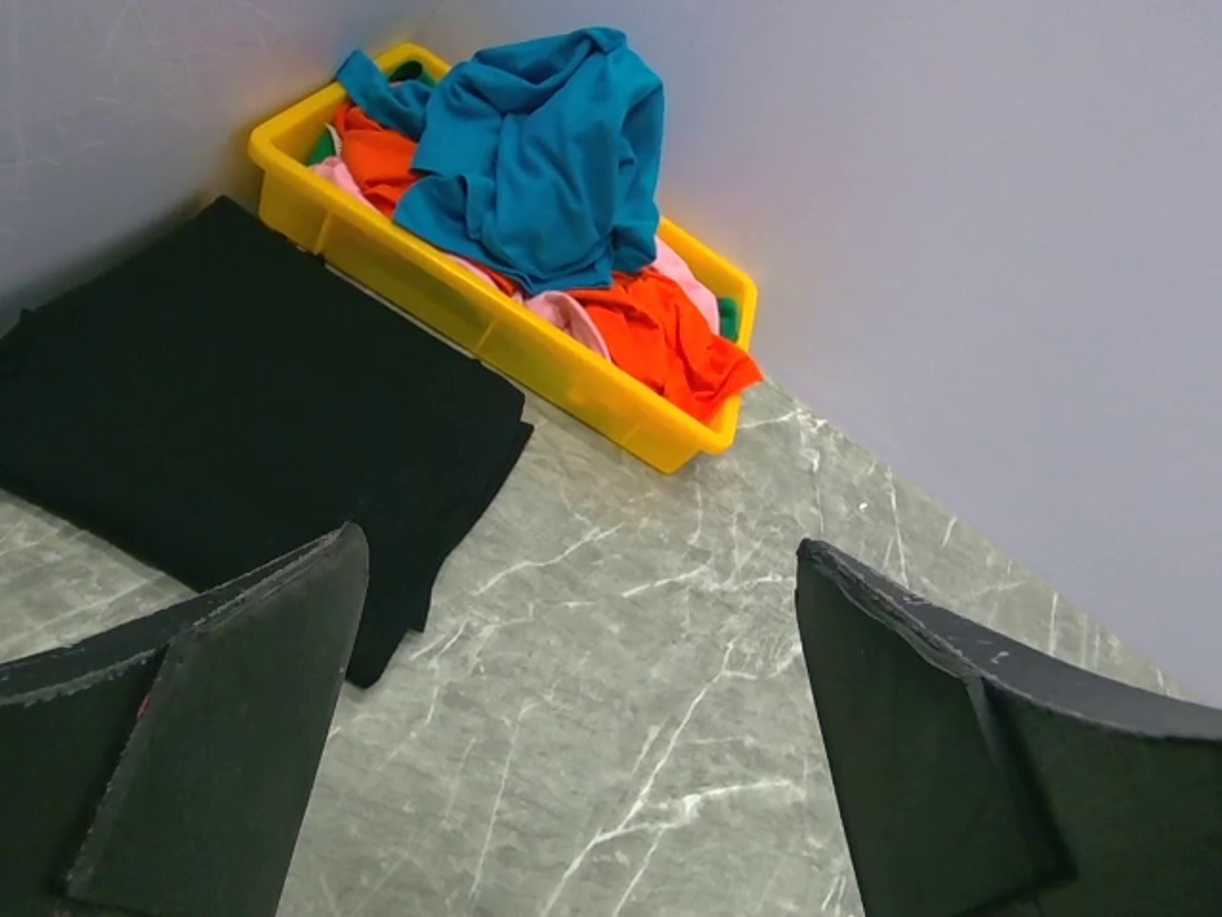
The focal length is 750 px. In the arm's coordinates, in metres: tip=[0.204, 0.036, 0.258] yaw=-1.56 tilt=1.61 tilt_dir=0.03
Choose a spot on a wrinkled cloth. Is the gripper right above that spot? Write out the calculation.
Wrinkled cloth: pixel (659, 339)
Where the gripper would land: (282, 844)
Error right in the image ≈ 0.157 m
Error up in the image ≈ 0.361 m
Image right, in the arm's axes = (cos(yaw), sin(yaw)) = (cos(-1.56), sin(-1.56)) = (0.011, -1.000)
Image up, in the arm's axes = (-sin(yaw), cos(yaw)) = (1.000, 0.011)
Move = error right × image right + error up × image up = 0.157 × (0.011, -1.000) + 0.361 × (1.000, 0.011) = (0.363, -0.153) m
Goal = tip + move = (0.204, 0.036) + (0.363, -0.153) = (0.567, -0.117) m
Length of the move = √(0.363² + (-0.153)²) = 0.394 m
Lined up (within 0.02 m)? 0.394 ≥ 0.02, so no
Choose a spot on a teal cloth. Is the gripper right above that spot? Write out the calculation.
Teal cloth: pixel (537, 163)
Where the gripper would land: (282, 844)
Error right in the image ≈ 0.019 m
Error up in the image ≈ 0.390 m
Image right, in the arm's axes = (cos(yaw), sin(yaw)) = (cos(-1.56), sin(-1.56)) = (0.011, -1.000)
Image up, in the arm's axes = (-sin(yaw), cos(yaw)) = (1.000, 0.011)
Move = error right × image right + error up × image up = 0.019 × (0.011, -1.000) + 0.390 × (1.000, 0.011) = (0.390, -0.015) m
Goal = tip + move = (0.204, 0.036) + (0.390, -0.015) = (0.594, 0.021) m
Length of the move = √(0.390² + (-0.015)²) = 0.390 m
Lined up (within 0.02 m)? 0.390 ≥ 0.02, so no
